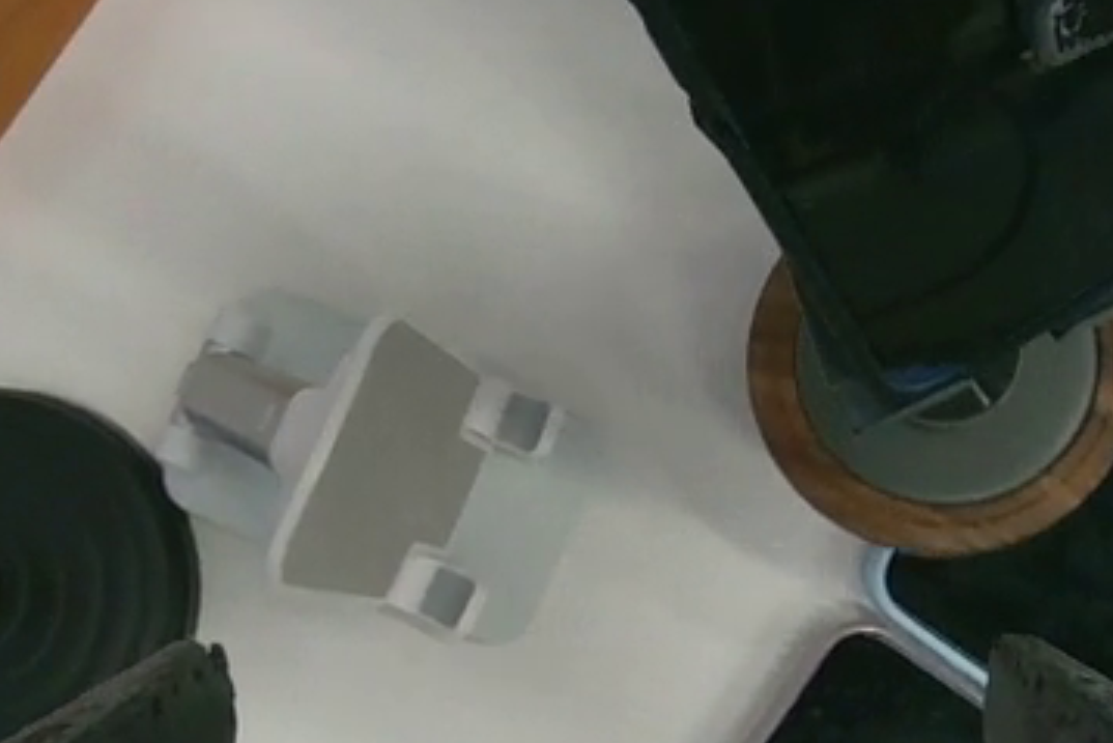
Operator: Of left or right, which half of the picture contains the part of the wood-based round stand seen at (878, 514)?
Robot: right
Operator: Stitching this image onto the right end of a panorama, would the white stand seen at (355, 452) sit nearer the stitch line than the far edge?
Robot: yes
